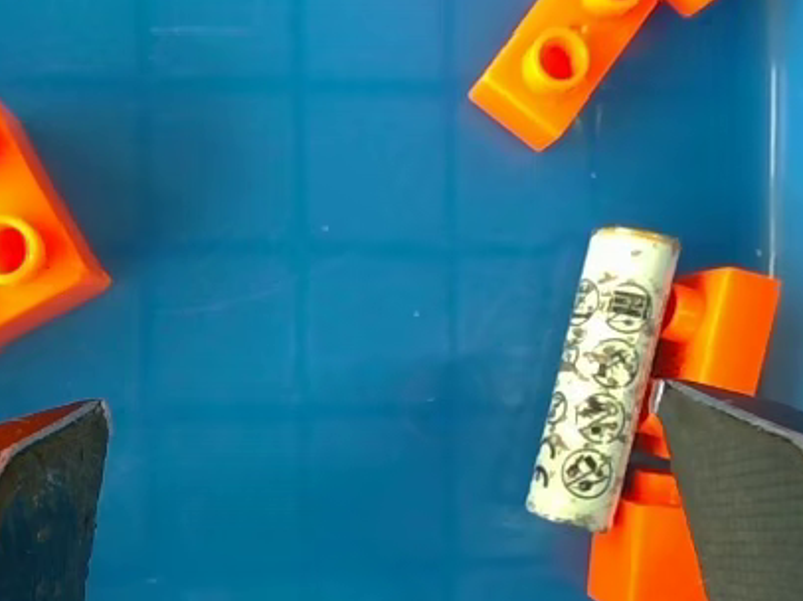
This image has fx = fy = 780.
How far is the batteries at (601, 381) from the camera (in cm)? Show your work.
Actual size ≈ 5.0 cm
Endpoints: (568, 522), (637, 230)
Size in pixels = √((637 - 568)² + (522 - 230)²) = 300 px
Distance = focal length × actual size / size in pixels = 780 × 5.0 / 300 = 13.0 cm
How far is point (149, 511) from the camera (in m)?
0.136
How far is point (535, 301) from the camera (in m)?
0.141
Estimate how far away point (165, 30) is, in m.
0.136
